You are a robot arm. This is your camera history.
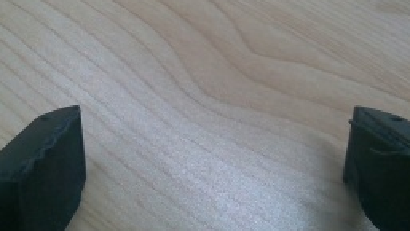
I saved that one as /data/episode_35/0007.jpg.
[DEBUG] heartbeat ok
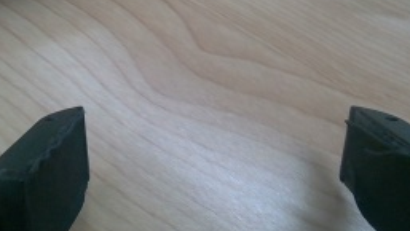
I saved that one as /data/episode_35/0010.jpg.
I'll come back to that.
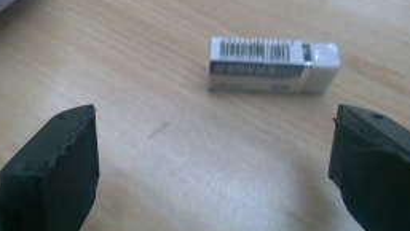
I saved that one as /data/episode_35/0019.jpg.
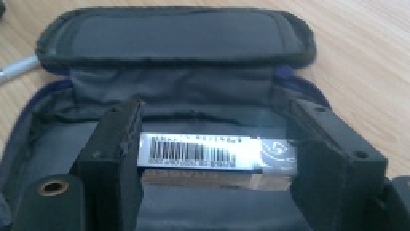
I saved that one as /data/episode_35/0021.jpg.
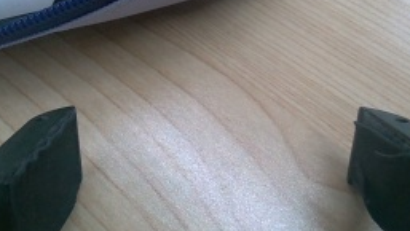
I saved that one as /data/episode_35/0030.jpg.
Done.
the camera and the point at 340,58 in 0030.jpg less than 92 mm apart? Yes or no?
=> No
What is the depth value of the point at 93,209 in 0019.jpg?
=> 110 mm
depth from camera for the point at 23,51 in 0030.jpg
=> 120 mm
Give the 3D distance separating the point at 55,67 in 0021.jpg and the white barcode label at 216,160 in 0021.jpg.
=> 213 mm
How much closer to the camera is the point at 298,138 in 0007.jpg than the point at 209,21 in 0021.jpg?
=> 187 mm
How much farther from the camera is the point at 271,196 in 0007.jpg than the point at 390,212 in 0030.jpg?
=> 22 mm
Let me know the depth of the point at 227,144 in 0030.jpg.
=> 108 mm
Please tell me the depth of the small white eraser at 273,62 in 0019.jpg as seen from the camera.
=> 114 mm
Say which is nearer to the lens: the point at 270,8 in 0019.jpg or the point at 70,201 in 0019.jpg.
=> The point at 70,201 in 0019.jpg
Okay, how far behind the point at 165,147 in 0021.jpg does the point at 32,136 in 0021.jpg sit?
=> 155 mm
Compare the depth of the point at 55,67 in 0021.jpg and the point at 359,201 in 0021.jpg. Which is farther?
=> The point at 55,67 in 0021.jpg
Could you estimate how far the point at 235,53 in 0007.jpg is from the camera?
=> 125 mm
